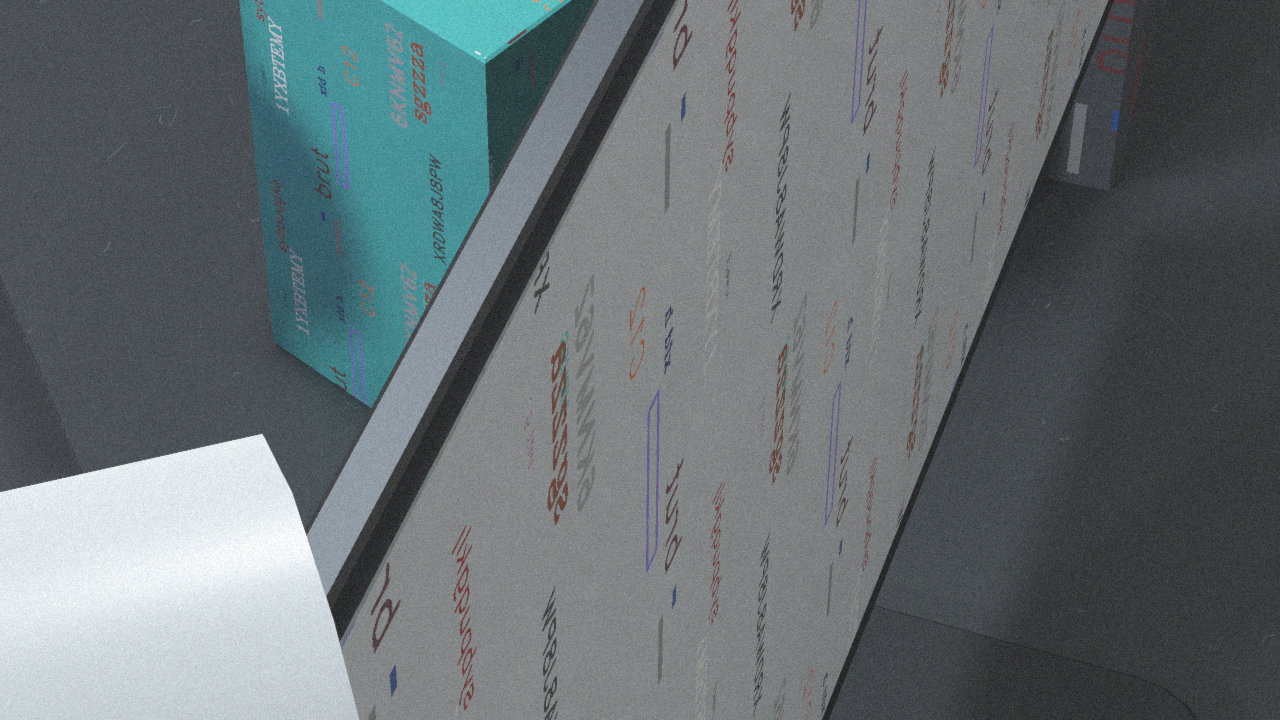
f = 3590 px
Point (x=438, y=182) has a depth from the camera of 95.2 cm.
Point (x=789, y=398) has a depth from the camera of 68.4 cm.
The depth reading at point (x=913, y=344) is 81.3 cm.
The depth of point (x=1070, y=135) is 110.1 cm.
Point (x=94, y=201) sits 110.9 cm from the camera.
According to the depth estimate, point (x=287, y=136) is 99.3 cm from the camera.
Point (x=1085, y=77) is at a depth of 108.3 cm.
